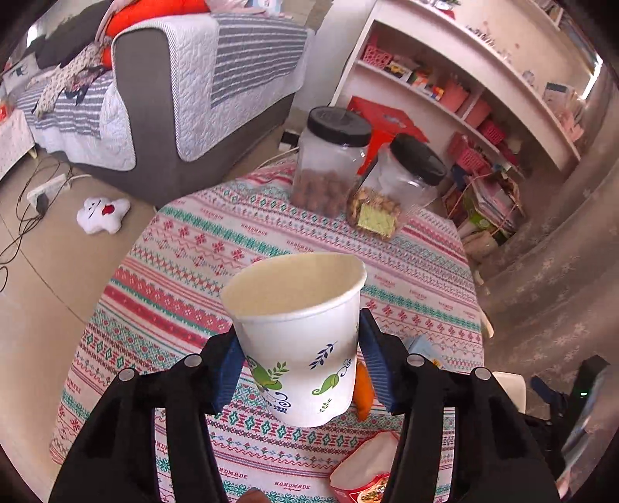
<question>depth check: the orange peel located at (363, 390) beyond the patterned tablecloth located at (201, 278)?</question>
<answer>No</answer>
<question>Please determine how far apart the patterned tablecloth located at (201, 278) and the white paper cup located at (301, 329) are. Tell me briefly.</question>
<answer>About 23.6 cm, straight-line.</answer>
<question>The spot at pixel (414, 73) — depth? Tell me briefly.</question>
<answer>Close to 66.0 cm.</answer>
<question>Need depth of the white paper cup located at (301, 329) from the camera. Tell me briefly.</question>
<answer>The depth is 8.1 cm.</answer>
<question>Please estimate how far the orange peel located at (363, 390) lies from the spot at pixel (430, 278). Tell me briefly.</question>
<answer>They're about 25.3 cm apart.</answer>
<question>Would you say the grey sofa located at (173, 77) sits under 50 cm away from the camera?</question>
<answer>Yes</answer>
<question>How far back from the lens is the spot at pixel (143, 301)? Tell me briefly.</question>
<answer>The spot at pixel (143, 301) sits about 23.6 cm away.</answer>
